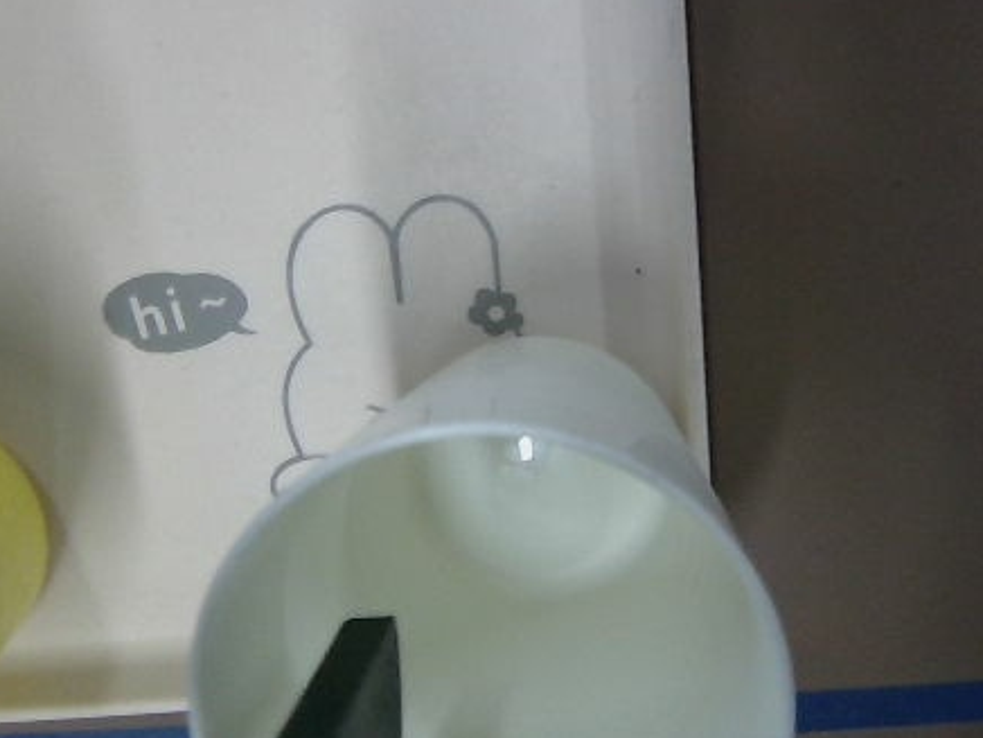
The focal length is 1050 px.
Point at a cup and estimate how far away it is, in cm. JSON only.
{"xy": [524, 511], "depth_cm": 21.7}
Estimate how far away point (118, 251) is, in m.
0.204
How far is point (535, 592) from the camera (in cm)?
21.9
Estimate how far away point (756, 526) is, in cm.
22.0
